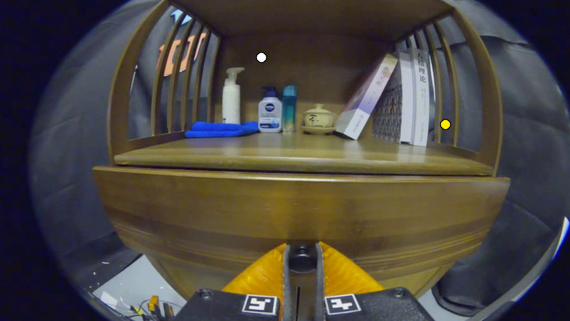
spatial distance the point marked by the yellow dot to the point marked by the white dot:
50.4 centimetres.
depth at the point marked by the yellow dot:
25.3 centimetres.
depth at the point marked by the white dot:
45.7 centimetres.
